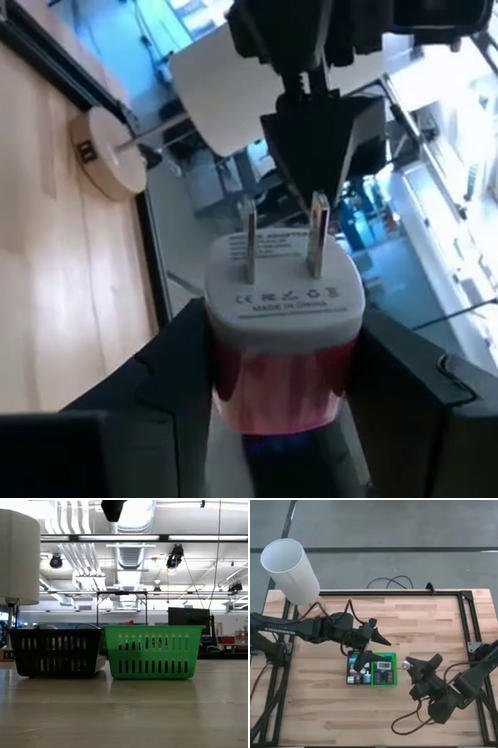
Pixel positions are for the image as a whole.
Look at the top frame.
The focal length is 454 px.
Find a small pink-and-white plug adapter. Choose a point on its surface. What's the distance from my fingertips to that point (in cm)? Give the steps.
Where the fingertips would meet: at (287, 323), depth: about 10.9 cm
Small pink-and-white plug adapter: at (280, 325), depth: about 7.9 cm
Ahead = object depth - fingertip depth = 7.9 - 10.9 = -3.0 cm
Right of the fingertips: about -0.4 cm
Down from the fingertips: about -0.5 cm
Total distance = sqrt(ahead^2 + right^2 + down^2) = sqrt((-3.0)^2 + (-0.4)^2 + (-0.5)^2) = 3.1 cm
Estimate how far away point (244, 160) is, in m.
3.81
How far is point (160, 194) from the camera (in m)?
3.19
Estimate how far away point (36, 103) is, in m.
0.57
